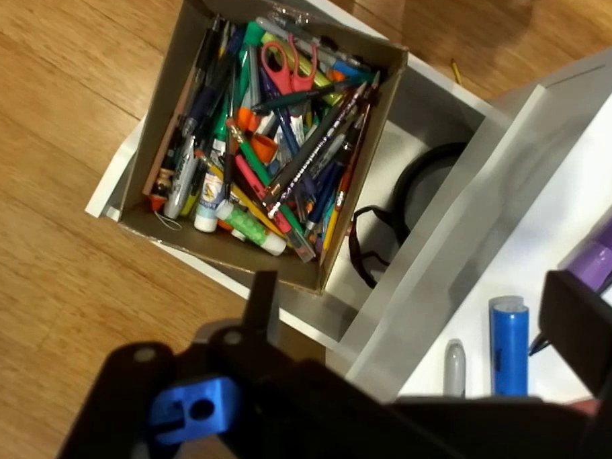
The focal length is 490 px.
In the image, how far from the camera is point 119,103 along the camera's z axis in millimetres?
994

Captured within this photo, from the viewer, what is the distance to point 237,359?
10.8 centimetres

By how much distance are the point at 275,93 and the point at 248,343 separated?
0.40 m

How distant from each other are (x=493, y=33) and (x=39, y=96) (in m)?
0.90

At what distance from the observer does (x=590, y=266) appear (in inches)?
9.46

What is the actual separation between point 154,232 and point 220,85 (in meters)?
0.15

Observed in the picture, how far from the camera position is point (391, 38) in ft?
3.11

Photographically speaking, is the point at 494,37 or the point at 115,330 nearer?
the point at 494,37

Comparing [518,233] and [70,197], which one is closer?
[518,233]

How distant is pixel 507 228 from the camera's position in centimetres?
26.6

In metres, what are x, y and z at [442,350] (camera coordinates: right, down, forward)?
(0.074, 0.066, 0.265)

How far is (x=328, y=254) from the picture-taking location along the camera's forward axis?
48.0cm

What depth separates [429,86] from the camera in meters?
0.53

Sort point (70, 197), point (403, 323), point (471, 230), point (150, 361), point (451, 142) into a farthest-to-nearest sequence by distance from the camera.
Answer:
point (70, 197) → point (451, 142) → point (403, 323) → point (471, 230) → point (150, 361)

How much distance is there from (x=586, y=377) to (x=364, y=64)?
16.19 inches

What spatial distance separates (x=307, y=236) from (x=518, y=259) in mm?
286

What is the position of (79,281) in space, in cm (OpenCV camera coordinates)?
(-47.7, 11.1, 105.1)

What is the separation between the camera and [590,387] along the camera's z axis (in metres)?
0.13

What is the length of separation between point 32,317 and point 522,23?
3.806 ft

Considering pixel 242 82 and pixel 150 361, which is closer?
pixel 150 361

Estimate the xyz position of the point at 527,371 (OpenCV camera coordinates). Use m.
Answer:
(0.113, 0.073, 0.248)

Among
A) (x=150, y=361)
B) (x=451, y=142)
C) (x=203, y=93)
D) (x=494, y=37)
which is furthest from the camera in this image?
(x=494, y=37)

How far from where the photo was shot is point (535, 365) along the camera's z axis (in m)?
0.26
